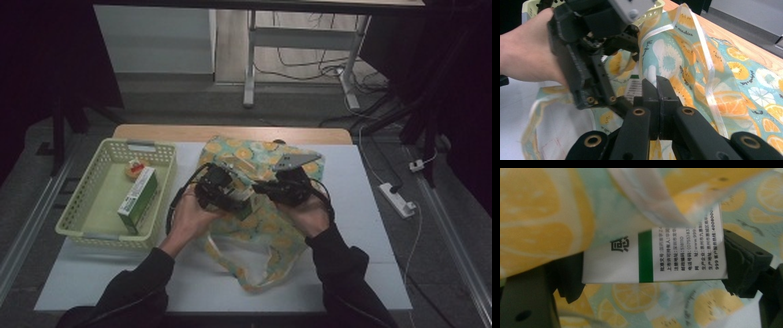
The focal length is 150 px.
> Please determine whether point [582, 295] is closer to the camera than point [672, 275].
a. No
b. Yes
a
> Give me the range from the camera to the carton @ [673, 246].
a. 0.041 metres
b. 0.153 metres
c. 0.079 metres
c
> Depth estimate for point [678, 241], please.
a. 0.046 metres
b. 0.080 metres
b
